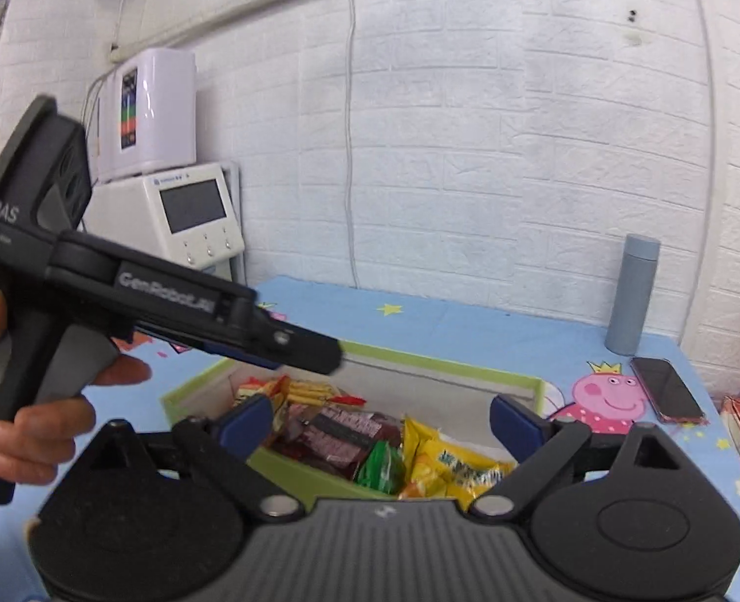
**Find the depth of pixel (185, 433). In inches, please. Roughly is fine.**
About 3 in

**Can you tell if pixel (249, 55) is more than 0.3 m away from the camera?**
Yes

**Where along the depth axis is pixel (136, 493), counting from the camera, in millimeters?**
About 51 mm

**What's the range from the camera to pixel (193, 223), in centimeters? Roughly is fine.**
About 71 cm

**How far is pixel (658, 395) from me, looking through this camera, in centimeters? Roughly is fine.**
About 36 cm

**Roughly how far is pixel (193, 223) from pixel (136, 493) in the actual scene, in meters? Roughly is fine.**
About 0.77 m

